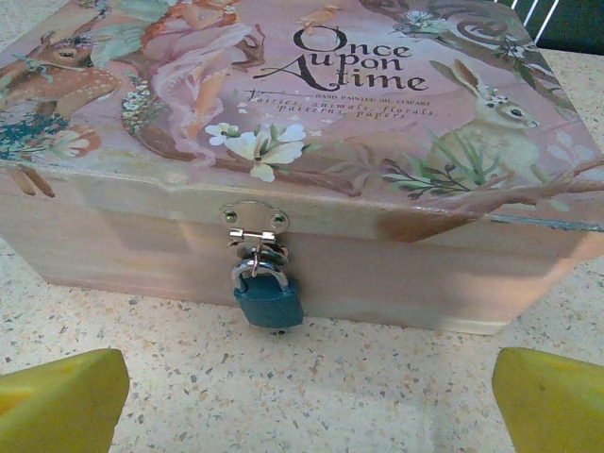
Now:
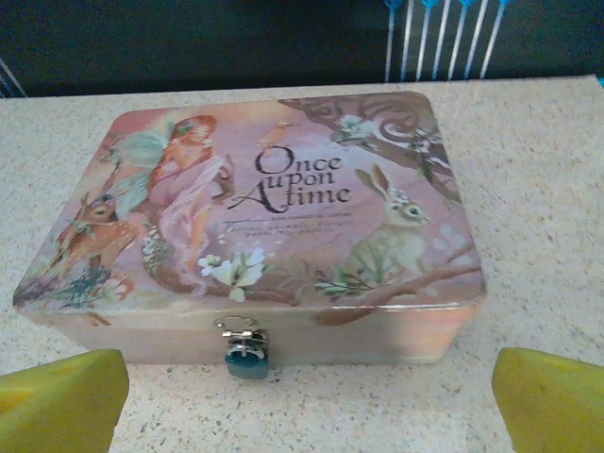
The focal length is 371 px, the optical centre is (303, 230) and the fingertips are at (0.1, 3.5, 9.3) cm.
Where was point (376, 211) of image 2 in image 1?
[464, 105]
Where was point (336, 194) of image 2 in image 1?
[407, 82]
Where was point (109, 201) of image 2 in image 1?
[83, 45]
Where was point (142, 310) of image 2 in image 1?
[108, 174]
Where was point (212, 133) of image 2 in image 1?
[238, 2]
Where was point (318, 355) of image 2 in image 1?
[348, 301]
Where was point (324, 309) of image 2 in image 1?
[398, 207]
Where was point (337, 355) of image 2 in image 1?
[374, 304]
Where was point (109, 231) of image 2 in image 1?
[77, 77]
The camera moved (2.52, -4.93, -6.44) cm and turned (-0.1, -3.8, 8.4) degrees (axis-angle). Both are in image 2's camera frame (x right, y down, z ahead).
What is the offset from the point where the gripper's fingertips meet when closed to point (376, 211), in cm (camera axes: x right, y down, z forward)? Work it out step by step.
Match in image 1: (464, 105)
Lens distortion: small
Corrected for the turn = (464, 105) rotated by (0.1, 3.8, -8.4) degrees = (473, 76)
Shift in y = 76 - 211 = -135 px
Pixels from centre = 76 - 230 = -154 px
Depth = (focal length * move down - pixels from centre * move ahead) / shift = (371 * (-4.93) - (-154) * (-6.44)) / (-135) = (-1829.03 - 991.76) / (-135) = -2820.79 / (-135) = 20.9 cm
Right of the camera = (x - centre x) * depth / focal length = (376 - 303) * 20.9 / 371 = 4.1 cm
Down from the camera = (y - centre y) * depth / focal length = (211 - 230) * 20.9 / 371 = -1.1 cm
Offset = (right, down, depth) - fingertips = (4.1, -1.1, 20.9) - (0.1, 3.5, 9.3) = (4.0, -4.6, 11.6) cm
Is that point where the fingertips would close? no
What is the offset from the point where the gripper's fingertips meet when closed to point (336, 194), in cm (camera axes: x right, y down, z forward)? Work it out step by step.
Match in image 1: (407, 82)
Lens distortion: small
Corrected for the turn = (407, 82) rotated by (0.1, 3.8, -8.4) degrees = (411, 63)
Shift in y = 63 - 194 = -131 px
Pixels from centre = 63 - 230 = -167 px
Depth = (focal length * move down - pixels from centre * move ahead) / shift = (371 * (-4.93) - (-167) * (-6.44)) / (-131) = (-1829.03 - 1075.48) / (-131) = -2904.51 / (-131) = 22.2 cm
Right of the camera = (x - centre x) * depth / focal length = (336 - 303) * 22.2 / 371 = 2.0 cm
Down from the camera = (y - centre y) * depth / focal length = (194 - 230) * 22.2 / 371 = -2.2 cm
Offset = (right, down, depth) - fingertips = (2.0, -2.2, 22.2) - (0.1, 3.5, 9.3) = (1.9, -5.7, 12.9) cm
Is that point where the fingertips would close? no
